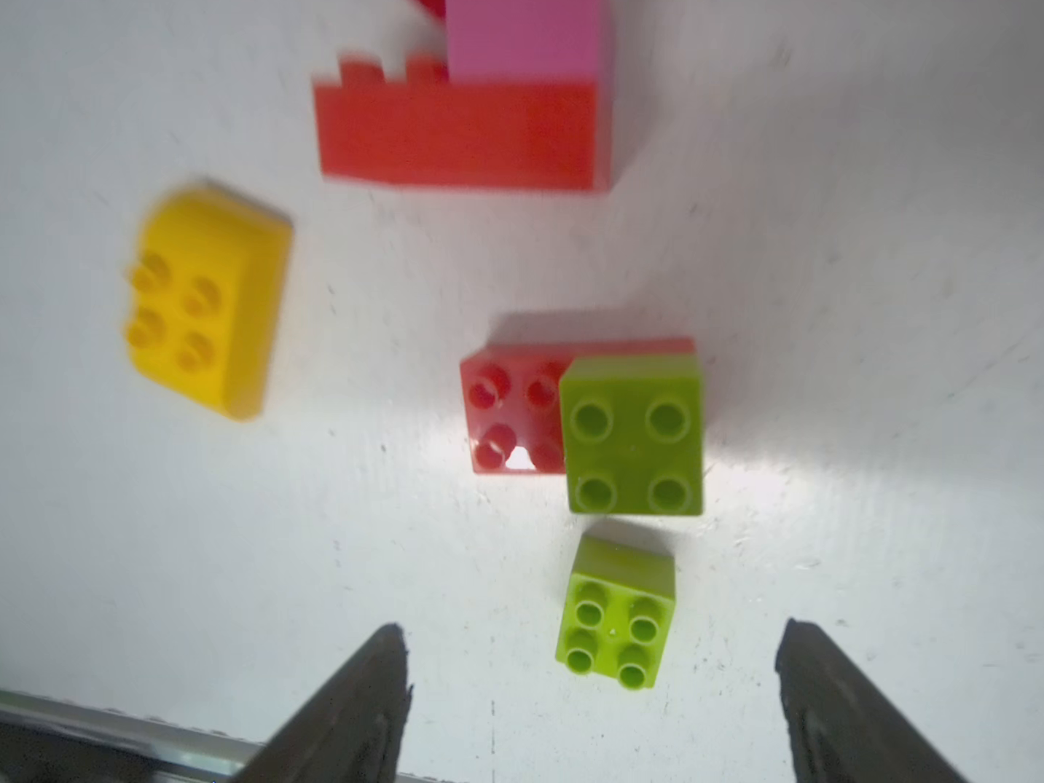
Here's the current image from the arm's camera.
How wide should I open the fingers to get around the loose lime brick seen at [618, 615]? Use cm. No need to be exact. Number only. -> 3
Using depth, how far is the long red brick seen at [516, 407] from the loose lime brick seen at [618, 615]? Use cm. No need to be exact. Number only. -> 7
